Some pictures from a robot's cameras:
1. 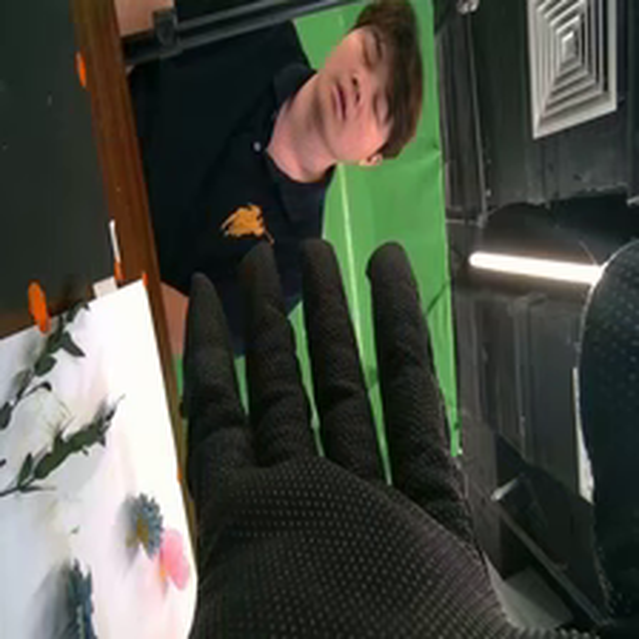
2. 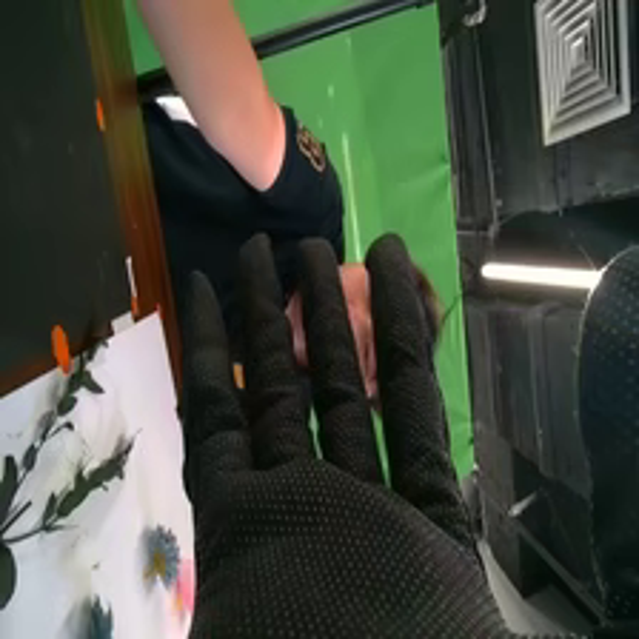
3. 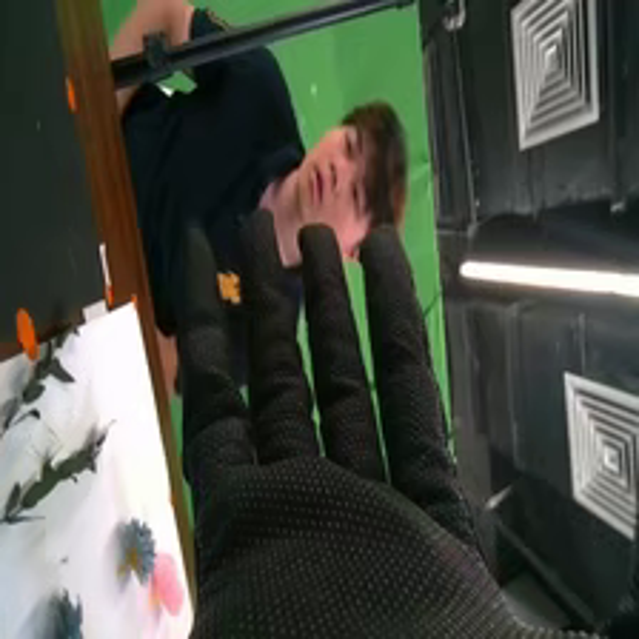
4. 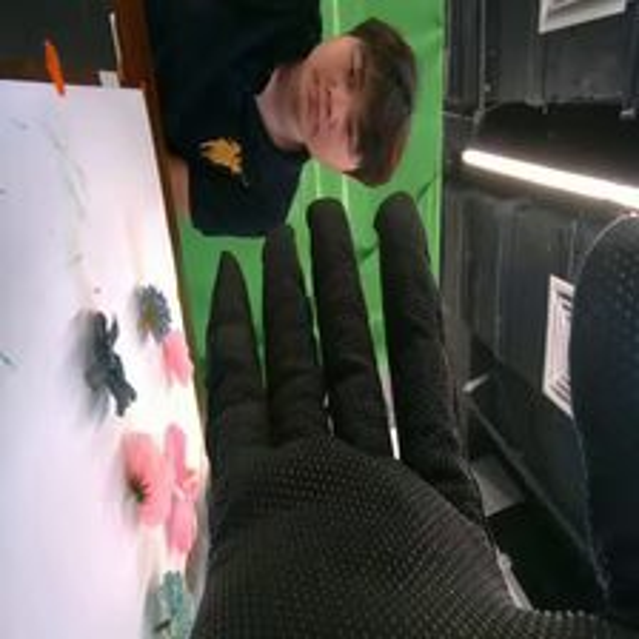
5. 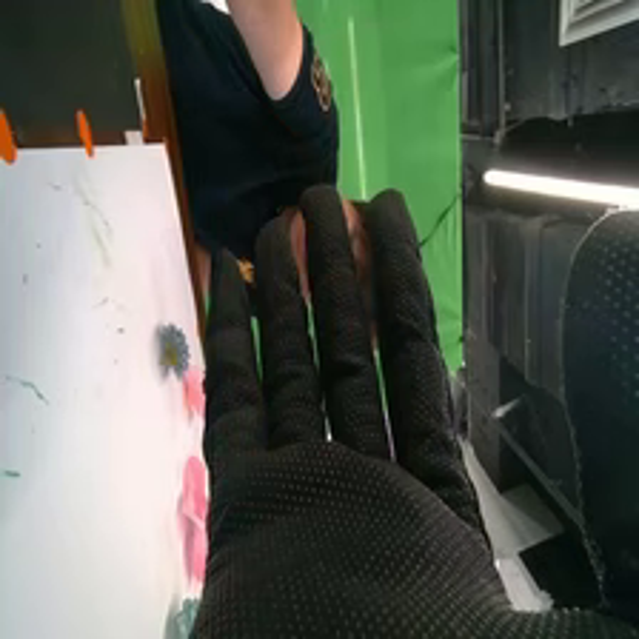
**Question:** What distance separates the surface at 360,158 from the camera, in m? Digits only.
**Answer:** 1.43

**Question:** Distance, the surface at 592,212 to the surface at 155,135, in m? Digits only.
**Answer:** 2.32

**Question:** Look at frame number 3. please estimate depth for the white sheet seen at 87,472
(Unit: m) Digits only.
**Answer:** 0.25

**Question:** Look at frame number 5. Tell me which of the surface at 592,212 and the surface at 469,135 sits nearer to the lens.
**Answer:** surface at 592,212

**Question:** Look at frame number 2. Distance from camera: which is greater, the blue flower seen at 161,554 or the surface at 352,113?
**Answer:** surface at 352,113

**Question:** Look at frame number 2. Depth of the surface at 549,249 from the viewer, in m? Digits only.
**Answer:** 2.14

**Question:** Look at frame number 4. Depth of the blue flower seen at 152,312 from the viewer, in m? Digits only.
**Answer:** 0.31

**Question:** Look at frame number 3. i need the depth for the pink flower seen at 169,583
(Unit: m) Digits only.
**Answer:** 0.34

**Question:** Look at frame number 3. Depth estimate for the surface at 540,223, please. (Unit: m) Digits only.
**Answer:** 2.10

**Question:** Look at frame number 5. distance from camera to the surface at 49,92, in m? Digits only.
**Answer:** 0.21

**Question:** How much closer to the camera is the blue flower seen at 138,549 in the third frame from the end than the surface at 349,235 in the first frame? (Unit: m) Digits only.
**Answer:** 1.15

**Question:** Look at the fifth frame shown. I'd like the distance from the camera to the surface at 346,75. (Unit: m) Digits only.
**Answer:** 1.38

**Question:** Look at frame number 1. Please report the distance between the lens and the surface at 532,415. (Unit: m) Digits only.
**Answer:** 2.35

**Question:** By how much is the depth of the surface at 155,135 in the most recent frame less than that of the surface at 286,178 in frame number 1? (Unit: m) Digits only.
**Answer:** 0.22

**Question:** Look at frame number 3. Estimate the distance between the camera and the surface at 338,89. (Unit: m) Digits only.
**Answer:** 1.38

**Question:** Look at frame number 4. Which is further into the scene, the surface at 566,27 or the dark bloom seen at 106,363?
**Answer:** surface at 566,27

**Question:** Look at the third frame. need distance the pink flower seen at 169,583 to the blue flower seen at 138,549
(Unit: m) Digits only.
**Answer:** 0.07

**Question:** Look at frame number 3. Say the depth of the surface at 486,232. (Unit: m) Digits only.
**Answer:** 2.50

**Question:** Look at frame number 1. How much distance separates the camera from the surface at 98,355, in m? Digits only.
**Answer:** 0.27

